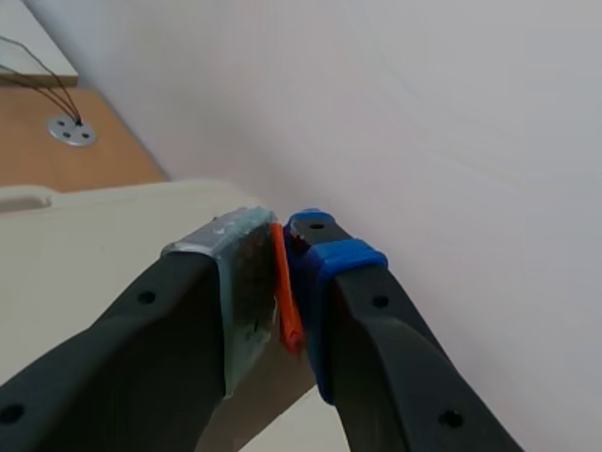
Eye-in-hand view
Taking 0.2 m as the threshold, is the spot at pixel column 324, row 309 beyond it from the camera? no
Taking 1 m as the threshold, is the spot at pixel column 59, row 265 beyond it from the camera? no
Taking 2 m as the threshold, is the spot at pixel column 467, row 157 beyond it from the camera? no
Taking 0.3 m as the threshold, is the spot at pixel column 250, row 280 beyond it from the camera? no
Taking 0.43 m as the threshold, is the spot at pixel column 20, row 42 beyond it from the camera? yes
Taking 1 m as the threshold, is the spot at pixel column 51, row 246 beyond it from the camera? no
